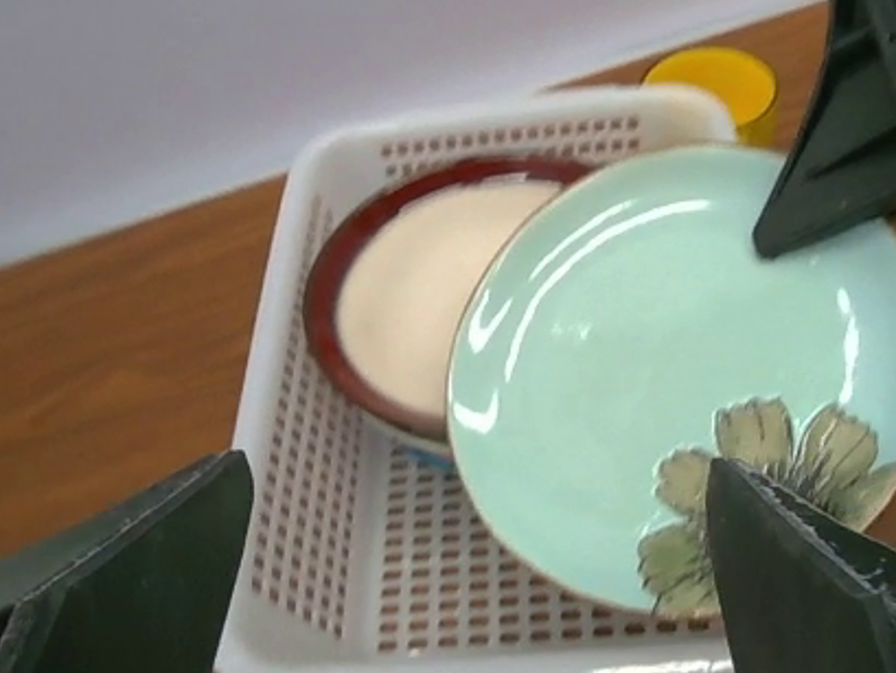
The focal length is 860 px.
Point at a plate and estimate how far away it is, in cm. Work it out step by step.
Position in the image: (632, 347)
Opposite edges: (494, 262), (884, 506)
Size in pixels = √((884 - 494)² + (506 - 262)²) = 460 px
Physical size ≈ 19.0 cm
Distance from the camera = focal length · physical size / size in pixels = 860 · 19.0 / 460 = 35.5 cm
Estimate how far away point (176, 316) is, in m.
0.599
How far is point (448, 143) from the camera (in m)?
0.535
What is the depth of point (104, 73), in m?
0.612
